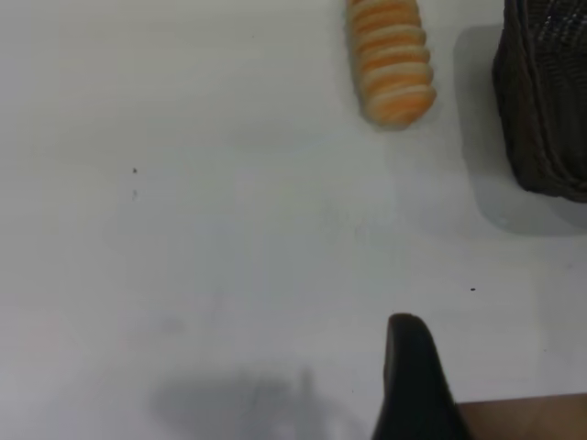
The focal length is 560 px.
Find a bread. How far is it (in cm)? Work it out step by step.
Position in the image: (390, 54)
Opposite edges: (355, 66), (429, 54)
Apparent span = sqrt((429 - 355)**2 + (66 - 54)**2) = 75 px
Actual span ~ 6.3 cm
Depth = focal length * actual span / apparent span = 560 * 6.3 / 75 = 47.0 cm
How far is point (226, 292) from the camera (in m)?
0.46
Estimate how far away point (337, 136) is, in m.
0.50
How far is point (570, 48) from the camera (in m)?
0.50
